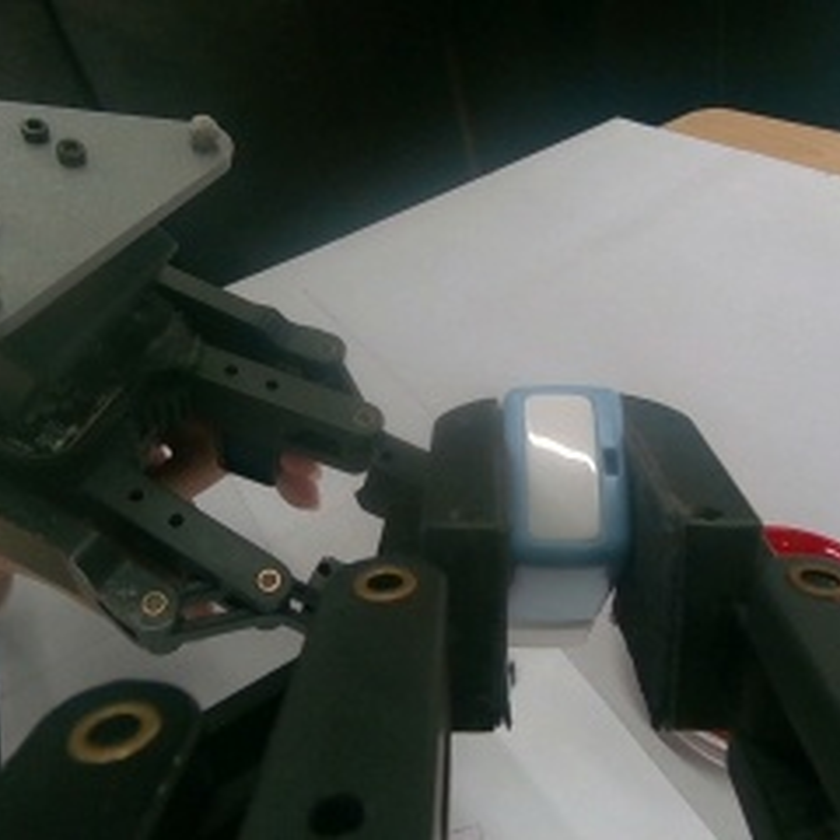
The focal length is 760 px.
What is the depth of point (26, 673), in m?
0.279
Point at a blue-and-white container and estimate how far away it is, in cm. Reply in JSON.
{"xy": [561, 477], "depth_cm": 8.8}
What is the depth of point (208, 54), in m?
1.057
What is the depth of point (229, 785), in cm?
6.2
